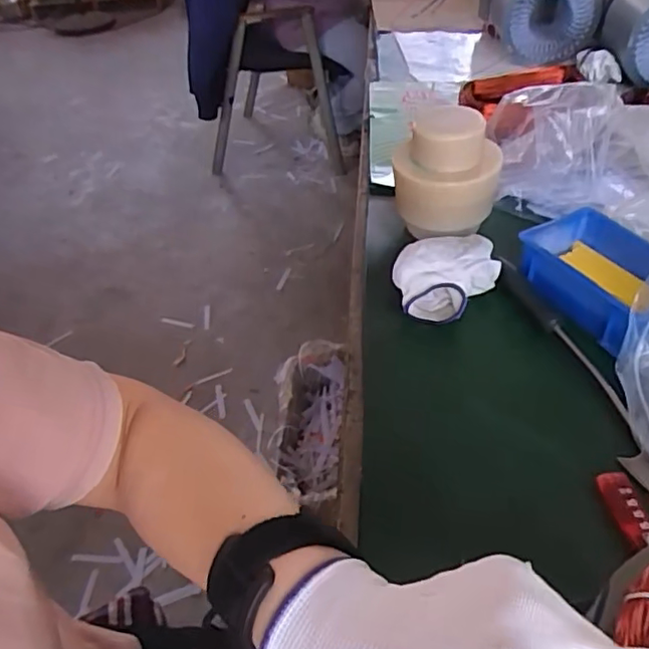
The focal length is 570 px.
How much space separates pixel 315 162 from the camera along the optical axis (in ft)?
8.579

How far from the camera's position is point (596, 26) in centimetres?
102.1

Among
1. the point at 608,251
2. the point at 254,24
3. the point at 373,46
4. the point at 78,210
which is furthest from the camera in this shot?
the point at 78,210

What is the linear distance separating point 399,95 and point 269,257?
3.794 ft

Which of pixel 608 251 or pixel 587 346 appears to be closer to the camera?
pixel 587 346

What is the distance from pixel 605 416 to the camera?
1.531ft

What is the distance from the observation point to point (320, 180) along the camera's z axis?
8.101 ft

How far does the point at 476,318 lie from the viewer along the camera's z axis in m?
0.571

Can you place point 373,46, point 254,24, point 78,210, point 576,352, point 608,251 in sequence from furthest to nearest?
point 78,210, point 254,24, point 373,46, point 608,251, point 576,352

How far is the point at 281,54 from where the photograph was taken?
2.233 meters

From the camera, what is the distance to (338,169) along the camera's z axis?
2563mm

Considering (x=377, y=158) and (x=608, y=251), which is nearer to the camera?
(x=608, y=251)

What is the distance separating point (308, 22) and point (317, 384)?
152.9cm

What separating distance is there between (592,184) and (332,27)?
1784mm

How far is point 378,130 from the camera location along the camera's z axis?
0.872 meters

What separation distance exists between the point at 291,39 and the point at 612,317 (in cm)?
202.2

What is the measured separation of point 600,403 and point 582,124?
322mm

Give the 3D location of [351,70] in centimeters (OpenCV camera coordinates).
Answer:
(10.4, -98.8, 223.5)

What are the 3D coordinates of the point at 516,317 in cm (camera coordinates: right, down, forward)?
(18.7, -0.6, 55.6)

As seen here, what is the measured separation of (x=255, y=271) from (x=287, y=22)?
3.149 ft

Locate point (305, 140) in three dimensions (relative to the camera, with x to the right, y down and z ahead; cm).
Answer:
(-8.8, -87.0, 270.6)

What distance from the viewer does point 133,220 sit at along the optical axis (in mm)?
2262

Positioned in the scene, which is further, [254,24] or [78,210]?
[78,210]
